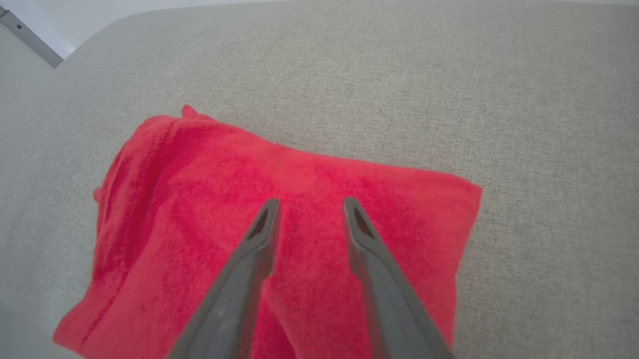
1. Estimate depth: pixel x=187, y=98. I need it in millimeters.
258 mm
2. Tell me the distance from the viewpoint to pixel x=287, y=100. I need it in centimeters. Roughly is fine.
23 cm
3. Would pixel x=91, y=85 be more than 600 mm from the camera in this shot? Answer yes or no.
no
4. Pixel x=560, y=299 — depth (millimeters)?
125 mm
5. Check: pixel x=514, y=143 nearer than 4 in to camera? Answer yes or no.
no
